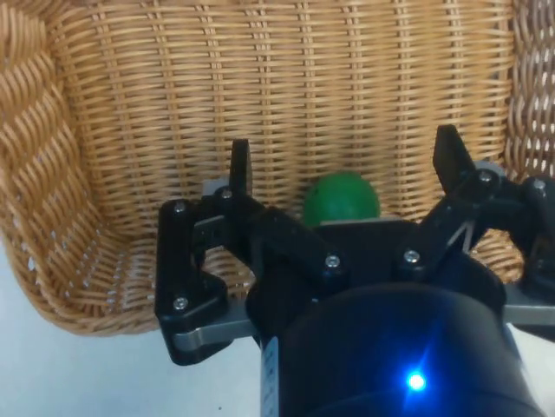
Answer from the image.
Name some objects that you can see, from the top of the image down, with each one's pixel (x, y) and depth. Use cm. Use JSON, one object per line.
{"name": "wicker basket", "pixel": [112, 111], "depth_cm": 28.5}
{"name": "green ball", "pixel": [345, 195], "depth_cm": 28.7}

